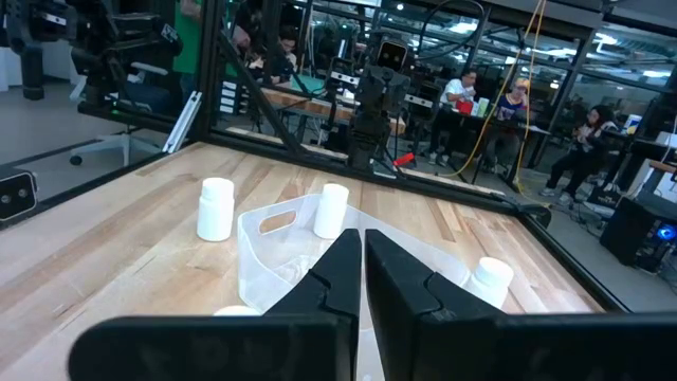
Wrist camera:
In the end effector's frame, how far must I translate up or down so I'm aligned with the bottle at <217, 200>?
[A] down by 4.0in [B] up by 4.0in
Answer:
[A] down by 4.0in
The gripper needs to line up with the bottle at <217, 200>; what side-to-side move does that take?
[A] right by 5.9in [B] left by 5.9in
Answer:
[B] left by 5.9in
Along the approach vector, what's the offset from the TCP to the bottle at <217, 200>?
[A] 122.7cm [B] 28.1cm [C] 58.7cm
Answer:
[B] 28.1cm
